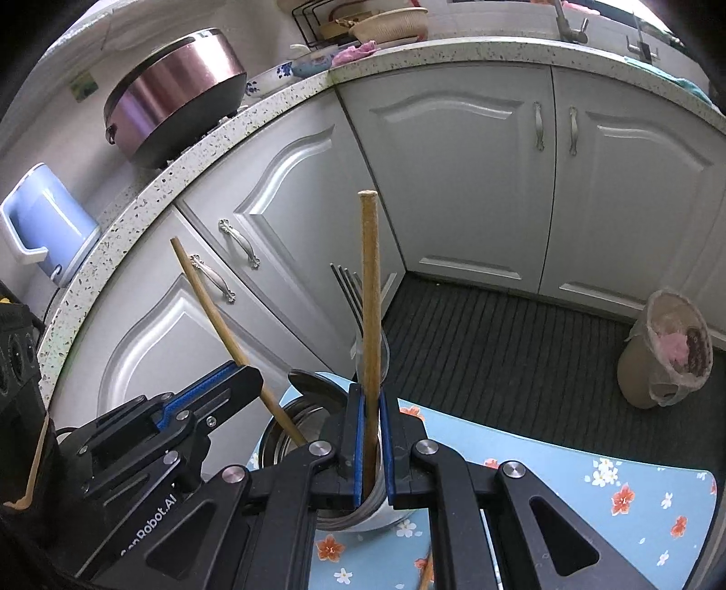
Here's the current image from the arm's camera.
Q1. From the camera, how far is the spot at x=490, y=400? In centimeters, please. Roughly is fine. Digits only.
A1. 70

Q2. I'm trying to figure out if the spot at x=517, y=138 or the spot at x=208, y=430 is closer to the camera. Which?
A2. spot at x=208, y=430

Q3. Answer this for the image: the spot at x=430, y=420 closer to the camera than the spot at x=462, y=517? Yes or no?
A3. no

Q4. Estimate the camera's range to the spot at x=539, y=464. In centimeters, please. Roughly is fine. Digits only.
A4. 19

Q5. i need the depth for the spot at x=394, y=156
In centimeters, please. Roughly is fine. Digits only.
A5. 59

